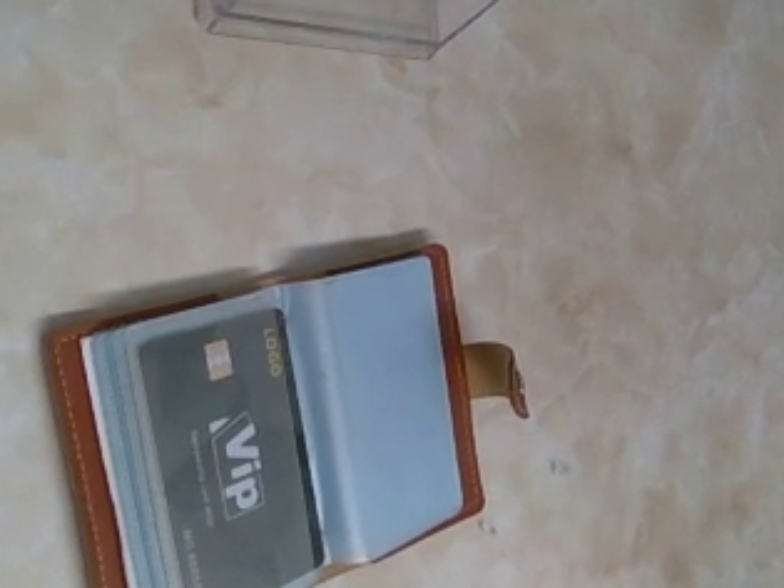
Operator: In a per-half count of items, which half's total, right or left, does the dark grey VIP card at column 220, row 379 not add to?
Robot: right
Operator: Drag the dark grey VIP card at column 220, row 379 horizontally toward the nearest side edge of the frame. Which of its sides is at the back, left or right?
Robot: right
